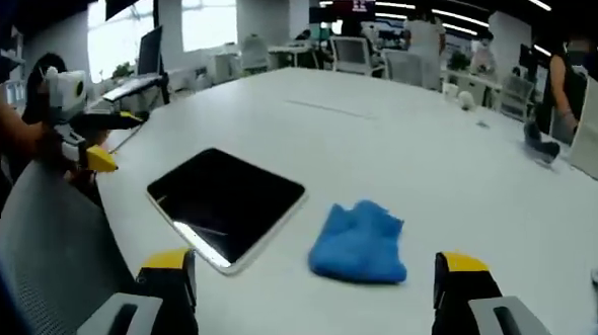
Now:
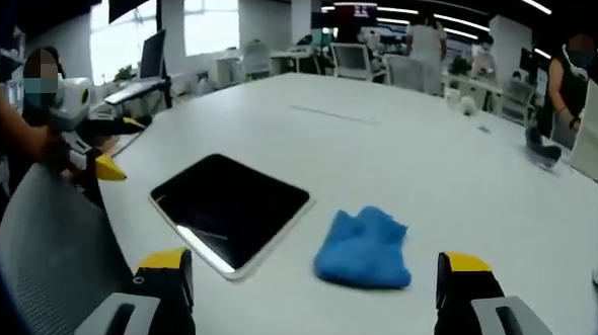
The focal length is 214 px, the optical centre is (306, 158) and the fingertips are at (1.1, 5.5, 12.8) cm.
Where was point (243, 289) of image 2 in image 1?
[238, 284]
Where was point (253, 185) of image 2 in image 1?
[248, 179]
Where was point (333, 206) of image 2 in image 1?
[328, 200]
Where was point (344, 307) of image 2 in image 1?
[339, 301]
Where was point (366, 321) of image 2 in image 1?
[362, 316]
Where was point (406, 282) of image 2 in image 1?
[402, 277]
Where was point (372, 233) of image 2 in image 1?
[367, 227]
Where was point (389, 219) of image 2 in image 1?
[385, 213]
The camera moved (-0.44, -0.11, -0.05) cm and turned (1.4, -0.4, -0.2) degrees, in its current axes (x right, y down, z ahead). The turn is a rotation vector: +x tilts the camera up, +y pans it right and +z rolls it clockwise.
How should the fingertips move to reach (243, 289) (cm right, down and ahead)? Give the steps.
Match in image 1: (238, 284)
Lens distortion: too large to triangulate
Depth ≈ 17.4 cm
Right of the camera ≈ -6.2 cm
Down from the camera ≈ 12.9 cm
Offset = (right, down, depth) - fingertips = (-6.2, 12.9, 17.4) - (1.1, 5.5, 12.8) = (-7.3, 7.4, 4.6) cm
Between the fingers? no
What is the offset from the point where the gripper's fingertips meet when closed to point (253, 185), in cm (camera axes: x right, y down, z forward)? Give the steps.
Match in image 1: (248, 179)
Lens distortion: small
Without the rotation = (248, 179) rotated by (-1.4, 0.4, 0.2) degrees = (249, 184)
Shift in x = 249 - 253 = -4 px, too small to triangulate
Depth ≈ 31.1 cm
Right of the camera ≈ -7.9 cm
Down from the camera ≈ 4.0 cm
Offset = (right, down, depth) - fingertips = (-7.9, 4.0, 31.1) - (1.1, 5.5, 12.8) = (-9.0, -1.5, 18.3) cm
Between the fingers? no
